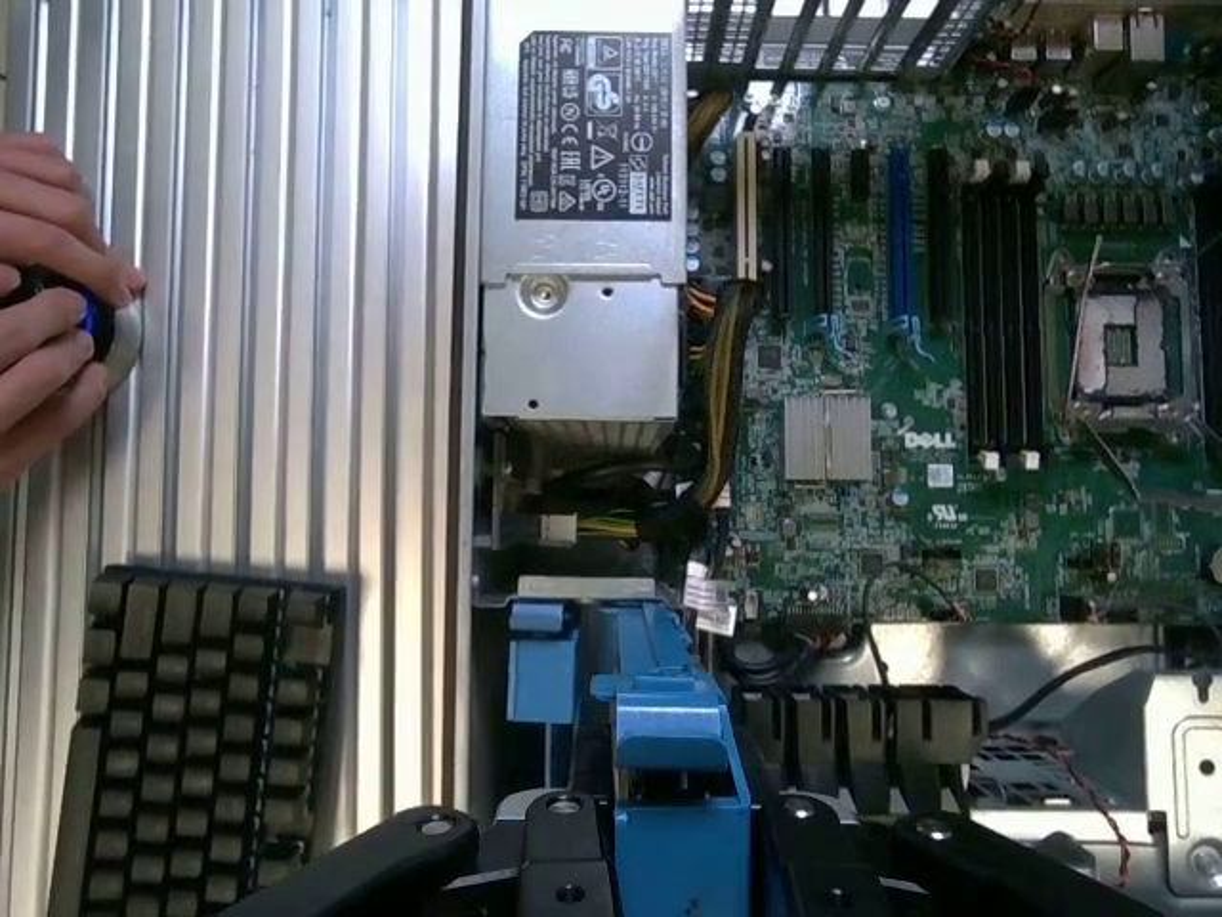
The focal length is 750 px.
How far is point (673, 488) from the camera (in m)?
0.33
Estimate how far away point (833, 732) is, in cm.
30.6
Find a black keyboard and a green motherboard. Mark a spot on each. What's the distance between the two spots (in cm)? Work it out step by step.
Black keyboard: at (197, 746), depth: about 36.8 cm
Green motherboard: at (1075, 514), depth: about 38.5 cm
Difference across the image: about 45.9 cm
Depth difference = 38.5 - 36.8 = 1.7 cm
Straight-line distance = sqrt(difference across the image^2 + depth difference^2) = sqrt(45.9^2 + 1.7^2) = 45.9 cm
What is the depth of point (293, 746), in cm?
36.9
